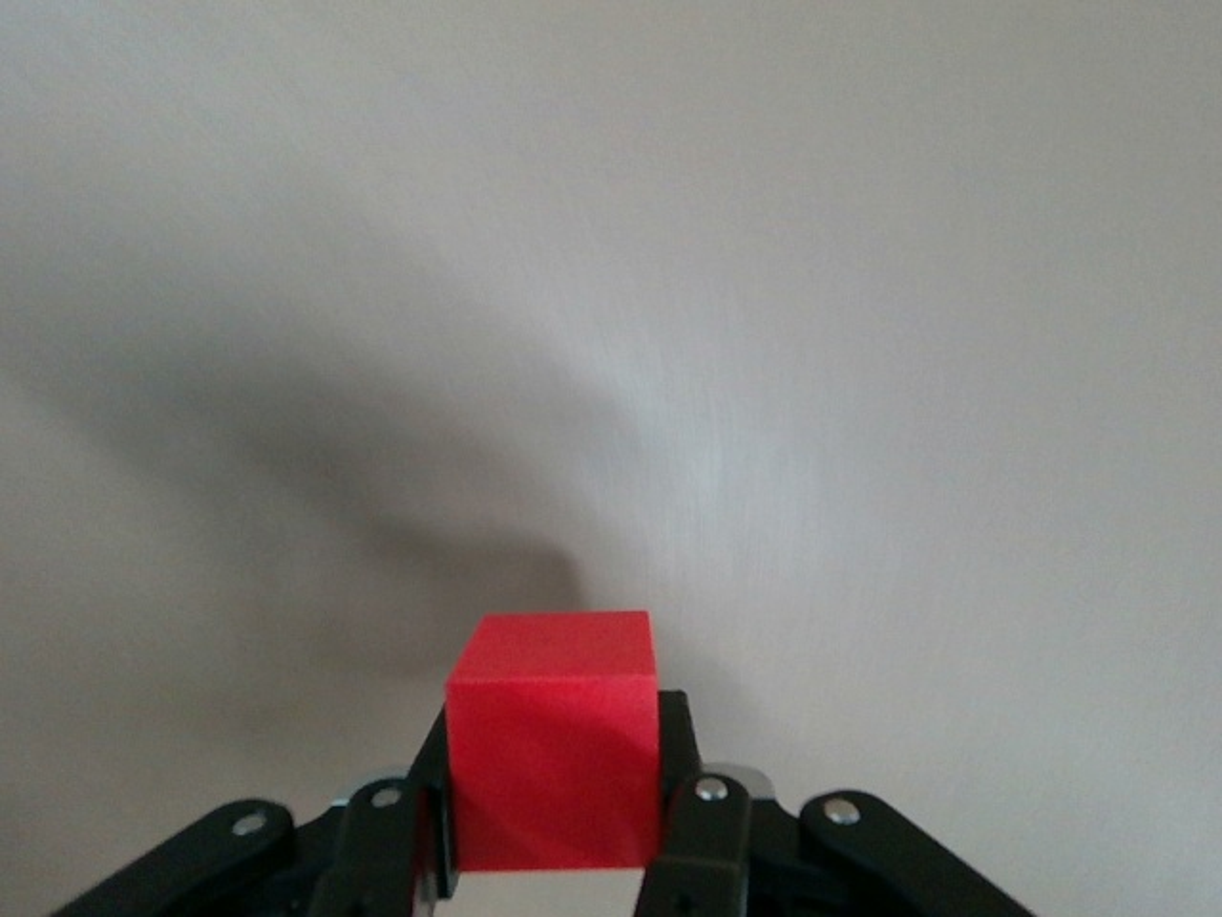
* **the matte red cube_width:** 34 millimeters
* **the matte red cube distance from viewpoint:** 119 millimeters
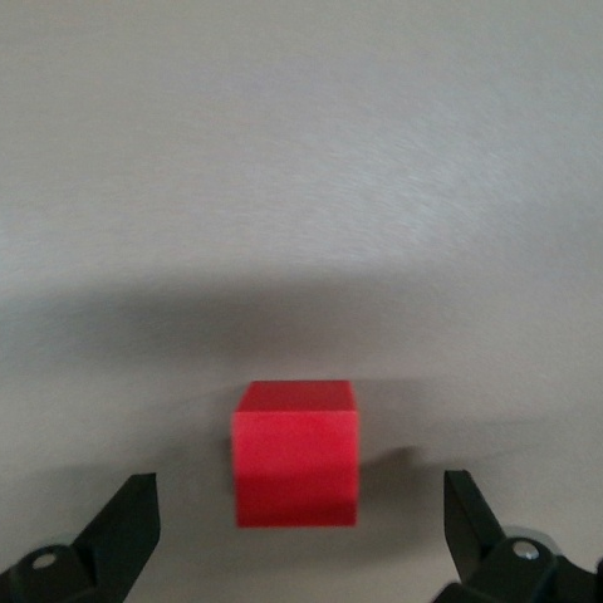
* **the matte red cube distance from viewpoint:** 136 millimeters
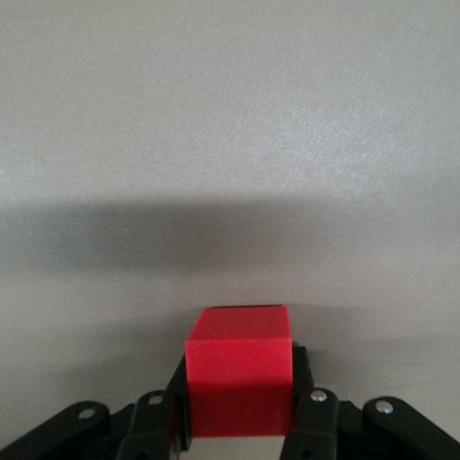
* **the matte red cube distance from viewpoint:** 119 millimeters
